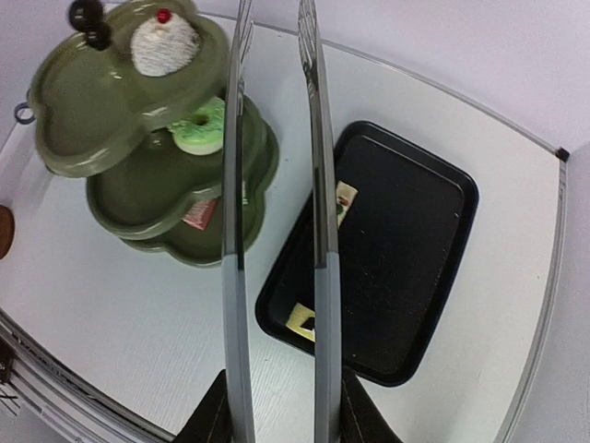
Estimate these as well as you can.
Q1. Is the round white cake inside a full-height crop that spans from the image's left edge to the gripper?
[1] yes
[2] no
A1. [1] yes

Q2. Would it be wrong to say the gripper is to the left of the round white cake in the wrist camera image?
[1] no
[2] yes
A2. [2] yes

